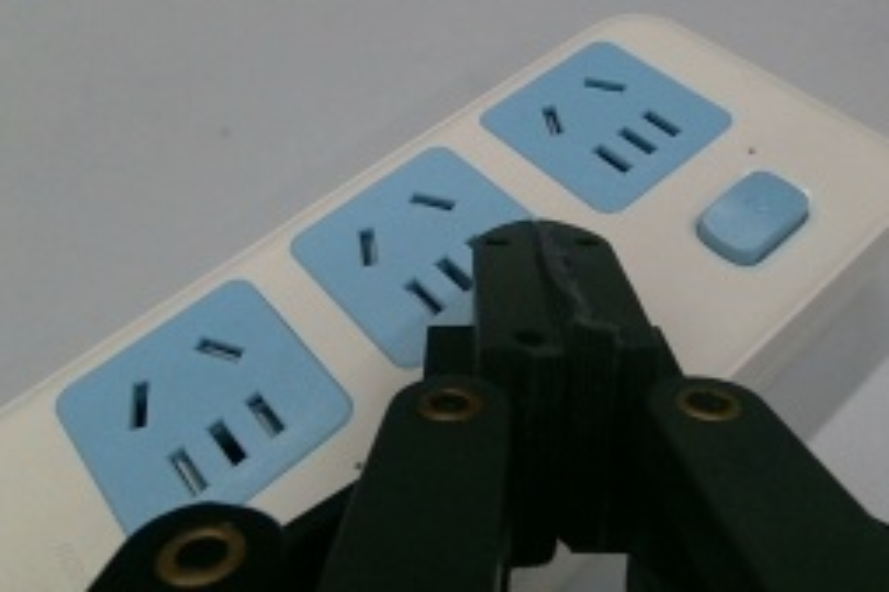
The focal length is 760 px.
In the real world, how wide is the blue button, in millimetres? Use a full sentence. The real width of the blue button is roughly 11 mm.
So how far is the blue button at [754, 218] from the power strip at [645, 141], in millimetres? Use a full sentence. The vector from the blue button at [754, 218] to the power strip at [645, 141] has a length of 25 mm.
